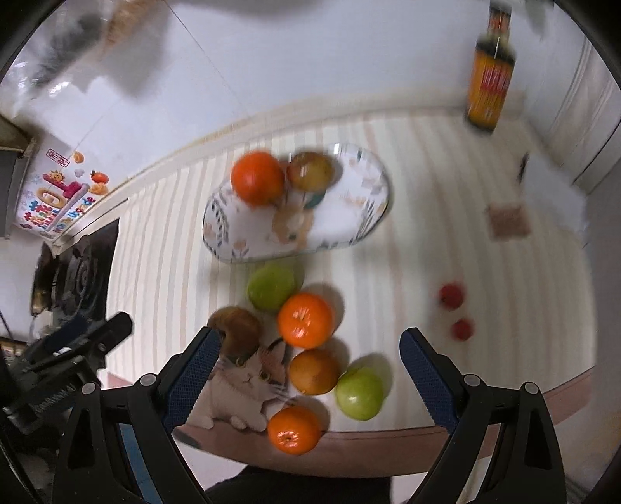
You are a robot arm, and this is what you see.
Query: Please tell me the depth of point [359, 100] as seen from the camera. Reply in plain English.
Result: Seen from the camera, point [359, 100] lies at a depth of 12.9 inches.
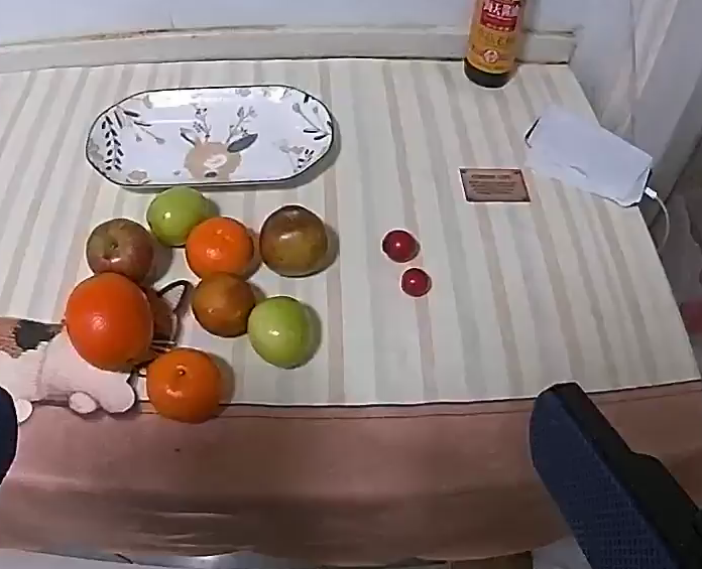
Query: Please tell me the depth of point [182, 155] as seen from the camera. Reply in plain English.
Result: Seen from the camera, point [182, 155] lies at a depth of 26.1 inches.
